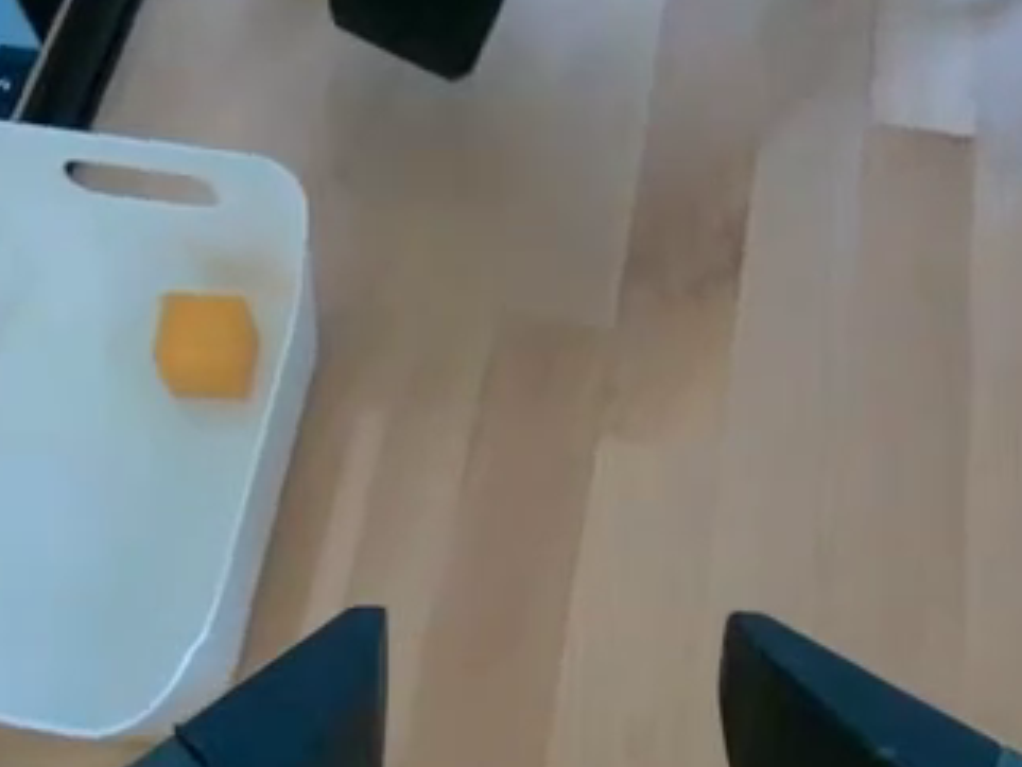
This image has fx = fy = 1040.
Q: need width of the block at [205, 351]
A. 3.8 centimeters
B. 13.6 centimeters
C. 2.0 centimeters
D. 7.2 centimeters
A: A. 3.8 centimeters
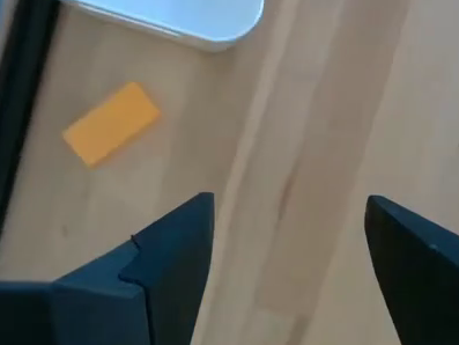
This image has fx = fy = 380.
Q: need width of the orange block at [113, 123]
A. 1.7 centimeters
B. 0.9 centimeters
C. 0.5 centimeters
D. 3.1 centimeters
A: D. 3.1 centimeters
